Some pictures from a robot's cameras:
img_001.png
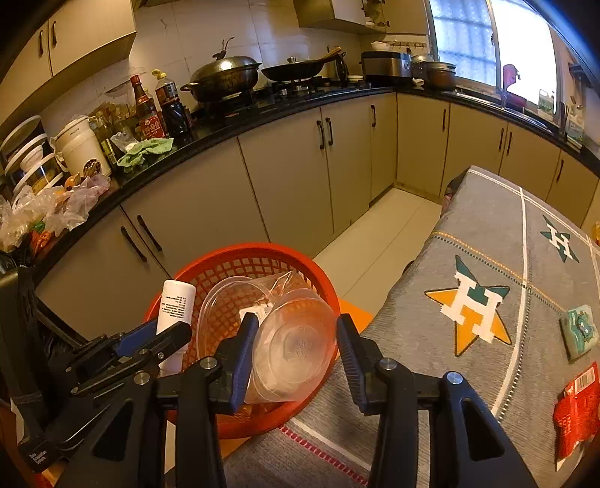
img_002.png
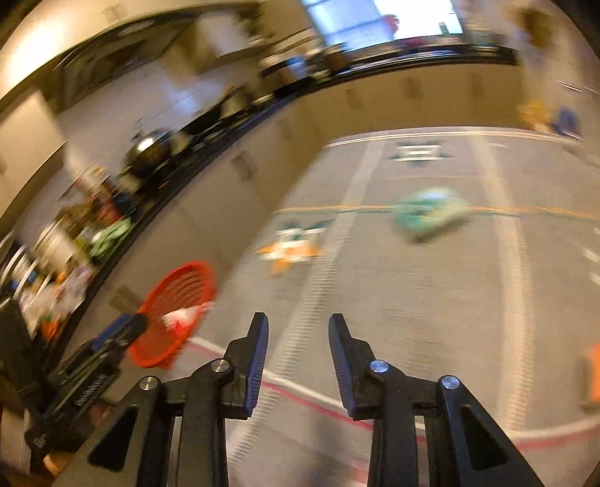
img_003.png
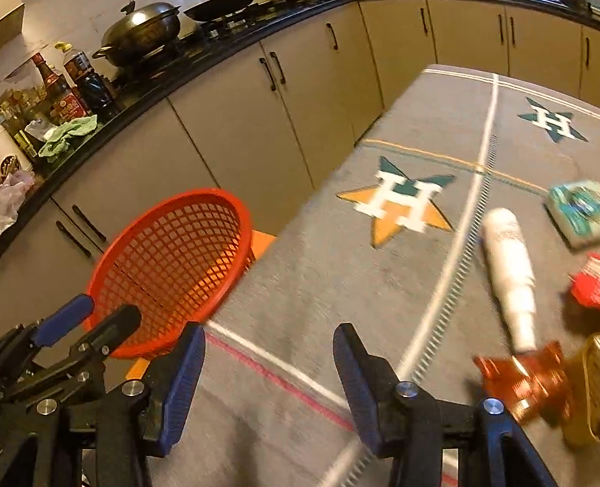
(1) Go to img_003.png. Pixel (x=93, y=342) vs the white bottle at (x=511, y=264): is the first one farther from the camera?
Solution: no
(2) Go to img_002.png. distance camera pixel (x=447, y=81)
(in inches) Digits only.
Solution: 35.5
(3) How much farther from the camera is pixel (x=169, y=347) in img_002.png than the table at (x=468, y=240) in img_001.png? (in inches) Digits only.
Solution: 6.9
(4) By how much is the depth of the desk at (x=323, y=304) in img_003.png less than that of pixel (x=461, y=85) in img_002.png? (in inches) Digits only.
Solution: 26.4
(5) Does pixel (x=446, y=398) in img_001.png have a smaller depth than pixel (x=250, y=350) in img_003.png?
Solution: yes
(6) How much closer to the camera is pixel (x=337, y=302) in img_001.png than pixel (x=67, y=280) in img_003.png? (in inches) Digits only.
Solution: 16.3
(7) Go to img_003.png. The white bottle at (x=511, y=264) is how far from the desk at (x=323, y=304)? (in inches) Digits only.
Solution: 5.1
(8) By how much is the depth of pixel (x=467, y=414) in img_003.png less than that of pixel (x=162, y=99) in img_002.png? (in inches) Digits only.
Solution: 42.6
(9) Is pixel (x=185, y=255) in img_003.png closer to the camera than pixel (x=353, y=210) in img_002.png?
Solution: no
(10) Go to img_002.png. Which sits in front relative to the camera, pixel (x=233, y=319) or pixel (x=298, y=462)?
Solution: pixel (x=298, y=462)
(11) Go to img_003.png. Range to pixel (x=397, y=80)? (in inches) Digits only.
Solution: 55.1
